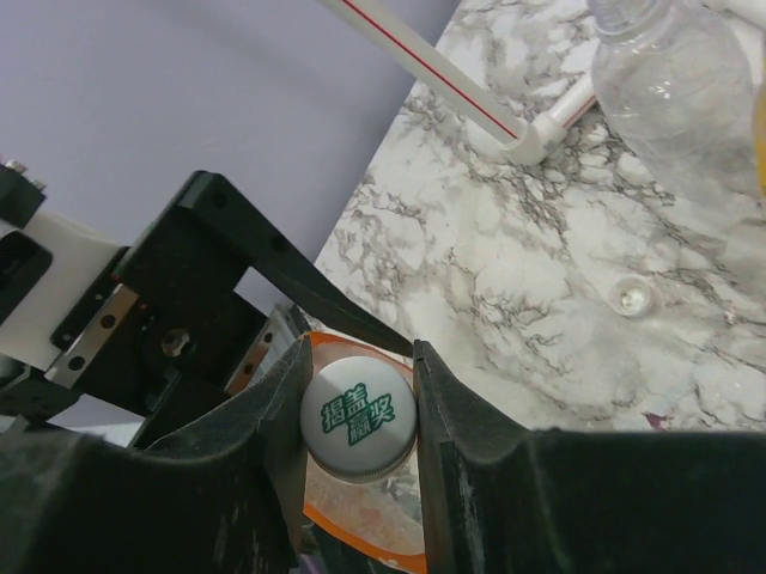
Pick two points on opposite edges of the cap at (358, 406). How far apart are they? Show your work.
Real size: about 3.2 cm
Edges: (358, 356), (358, 482)
Size in the image = 482 - 356 = 126 px
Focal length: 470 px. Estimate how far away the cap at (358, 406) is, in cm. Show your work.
Depth = focal length * real size / size in the image = 470 * 3.2 / 126 = 11.9 cm
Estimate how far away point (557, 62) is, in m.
0.487
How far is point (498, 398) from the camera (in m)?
0.431
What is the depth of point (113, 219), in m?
0.607
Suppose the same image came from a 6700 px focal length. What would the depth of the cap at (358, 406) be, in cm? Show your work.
Depth = focal length * real size / size in the image = 6700 * 3.2 / 126 = 170.2 cm
